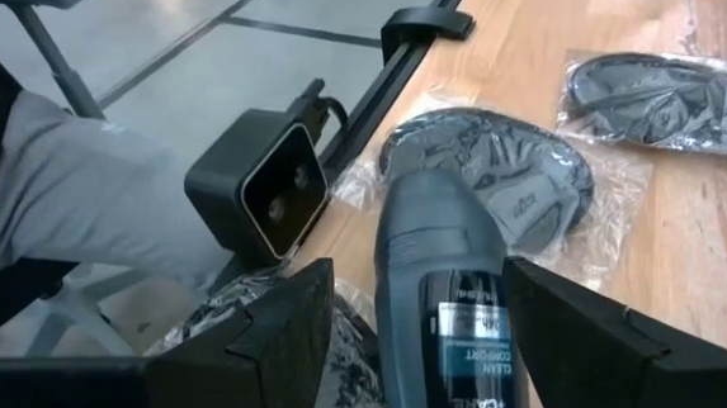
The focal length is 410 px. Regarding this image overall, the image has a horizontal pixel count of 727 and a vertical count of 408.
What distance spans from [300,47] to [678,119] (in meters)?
1.734

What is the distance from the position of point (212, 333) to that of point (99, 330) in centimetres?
98.4

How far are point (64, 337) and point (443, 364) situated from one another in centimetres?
107.9

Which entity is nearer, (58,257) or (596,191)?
(596,191)

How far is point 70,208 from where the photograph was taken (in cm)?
52.9

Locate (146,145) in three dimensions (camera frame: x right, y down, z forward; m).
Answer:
(-0.302, -0.082, 0.583)

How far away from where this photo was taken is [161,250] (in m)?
0.538

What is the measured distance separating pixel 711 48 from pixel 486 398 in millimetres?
270

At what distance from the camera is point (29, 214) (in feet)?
1.713

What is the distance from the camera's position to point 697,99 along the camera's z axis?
0.628ft

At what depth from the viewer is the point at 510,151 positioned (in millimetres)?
192

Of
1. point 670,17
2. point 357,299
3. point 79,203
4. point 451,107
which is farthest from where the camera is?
point 79,203

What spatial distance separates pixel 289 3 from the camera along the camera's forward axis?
2.032 m

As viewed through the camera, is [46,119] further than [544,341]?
Yes

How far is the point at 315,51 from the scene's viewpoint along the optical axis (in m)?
1.717

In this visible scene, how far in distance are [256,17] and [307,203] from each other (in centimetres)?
206.6

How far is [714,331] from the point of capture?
0.138 m

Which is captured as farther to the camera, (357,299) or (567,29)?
(567,29)

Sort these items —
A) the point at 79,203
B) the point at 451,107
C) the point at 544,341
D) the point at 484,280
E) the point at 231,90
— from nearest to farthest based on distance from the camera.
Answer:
the point at 544,341, the point at 484,280, the point at 451,107, the point at 79,203, the point at 231,90

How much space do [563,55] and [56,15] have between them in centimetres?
270.8

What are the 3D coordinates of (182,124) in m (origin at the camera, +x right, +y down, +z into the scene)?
(-0.643, -0.282, 1.482)

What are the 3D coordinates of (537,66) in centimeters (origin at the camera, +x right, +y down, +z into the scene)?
(10.6, -8.4, 24.7)

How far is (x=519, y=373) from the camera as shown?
108 mm
